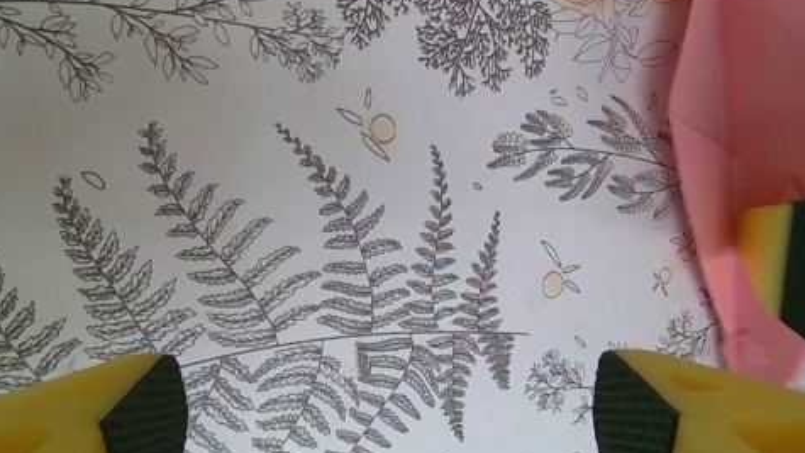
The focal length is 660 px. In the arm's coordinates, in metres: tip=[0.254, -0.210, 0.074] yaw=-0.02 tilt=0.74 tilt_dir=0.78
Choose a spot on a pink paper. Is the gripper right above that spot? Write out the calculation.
Pink paper: at (799, 43)
Going straight down, the gripper lands at: (239, 308)
Error right in the image ≈ 0.178 m
Error up in the image ≈ 0.070 m
Image right, in the arm's axes = (cos(yaw), sin(yaw)) = (cos(-0.02), sin(-0.02)) = (1.000, -0.020)
Image up, in the arm's axes = (-sin(yaw), cos(yaw)) = (0.020, 1.000)
Move = error right * image right + error up * image up = 0.178 * (1.000, -0.020) + 0.070 * (0.020, 1.000) = (0.179, 0.066) m
New position = tip + move = (0.254, -0.210) + (0.179, 0.066) = (0.433, -0.144) m
Distance to move = sqrt(0.179^2 + 0.066^2) = 0.191 m
Lined up (within 0.02 m)? 0.191 >= 0.02, so no
